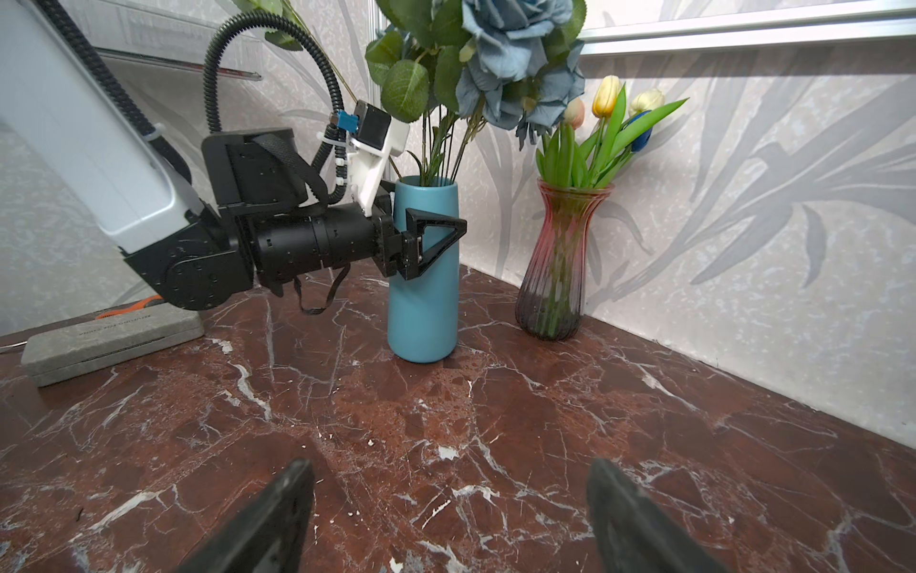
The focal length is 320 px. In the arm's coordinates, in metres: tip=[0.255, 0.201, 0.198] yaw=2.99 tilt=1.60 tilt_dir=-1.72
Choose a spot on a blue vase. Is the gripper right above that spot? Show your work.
Blue vase: pixel (421, 299)
Spot straight below the gripper: below the image
Offset right in the image ≈ -0.023 m
Offset up in the image ≈ 0.288 m
Image right, in the arm's axes = (cos(yaw), sin(yaw)) = (cos(2.99), sin(2.99)) = (-0.989, 0.151)
Image up, in the arm's axes = (-sin(yaw), cos(yaw)) = (-0.151, -0.989)
Move = offset right * image right + offset up * image up = -0.023 * (-0.989, 0.151) + 0.288 * (-0.151, -0.989) = (-0.021, -0.288) m
Target = tip + move = (0.255, 0.201) + (-0.021, -0.288) = (0.234, -0.087) m
Distance to move = sqrt((-0.021)^2 + (-0.288)^2) = 0.289 m
Lined up (within 0.02 m)? 0.289 >= 0.02, so no
